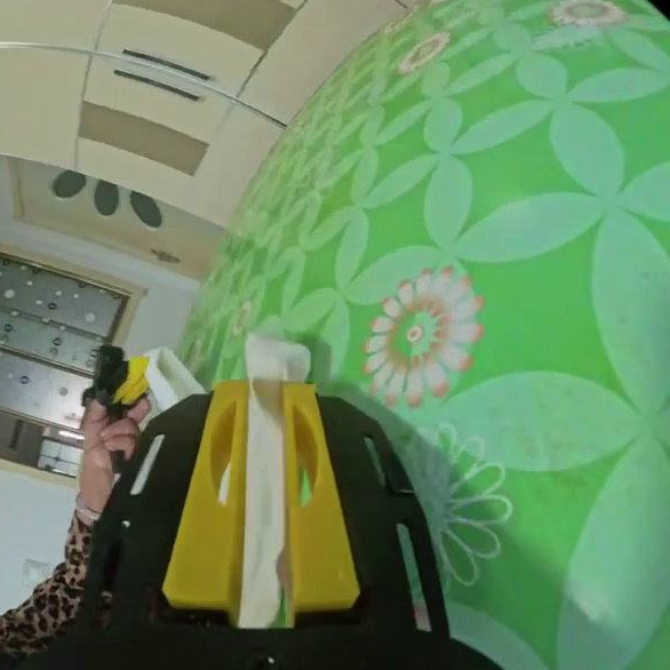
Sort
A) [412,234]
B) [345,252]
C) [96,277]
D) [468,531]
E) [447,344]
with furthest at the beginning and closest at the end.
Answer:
1. [96,277]
2. [345,252]
3. [412,234]
4. [447,344]
5. [468,531]

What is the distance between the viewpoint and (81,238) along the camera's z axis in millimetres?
1872

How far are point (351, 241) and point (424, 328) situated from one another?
107mm

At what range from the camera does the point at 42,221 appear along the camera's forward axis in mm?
1650

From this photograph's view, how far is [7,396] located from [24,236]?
119.3 cm

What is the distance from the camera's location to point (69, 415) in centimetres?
156.4

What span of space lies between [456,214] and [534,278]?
0.06 m

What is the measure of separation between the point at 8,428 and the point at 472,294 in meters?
2.41

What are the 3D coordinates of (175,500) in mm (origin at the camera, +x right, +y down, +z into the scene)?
(-38, 39, 64)

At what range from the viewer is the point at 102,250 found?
197.2cm

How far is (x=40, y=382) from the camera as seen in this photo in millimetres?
1509

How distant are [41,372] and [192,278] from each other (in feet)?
4.23

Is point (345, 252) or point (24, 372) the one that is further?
point (24, 372)

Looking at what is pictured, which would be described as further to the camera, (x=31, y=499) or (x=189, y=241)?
(x=189, y=241)

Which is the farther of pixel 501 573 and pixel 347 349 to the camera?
pixel 347 349

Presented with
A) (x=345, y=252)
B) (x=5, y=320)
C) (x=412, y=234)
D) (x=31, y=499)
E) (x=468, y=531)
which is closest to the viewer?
(x=468, y=531)

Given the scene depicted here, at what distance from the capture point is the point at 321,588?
5.1cm

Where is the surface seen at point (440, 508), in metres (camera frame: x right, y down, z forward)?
(0.040, 0.058, 0.101)

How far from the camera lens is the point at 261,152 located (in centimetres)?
86.7

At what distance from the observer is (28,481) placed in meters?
1.18

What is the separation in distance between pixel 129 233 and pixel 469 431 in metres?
2.41

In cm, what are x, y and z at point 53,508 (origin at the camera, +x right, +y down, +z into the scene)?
(-167.5, 92.9, 121.5)

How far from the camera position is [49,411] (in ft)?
4.89
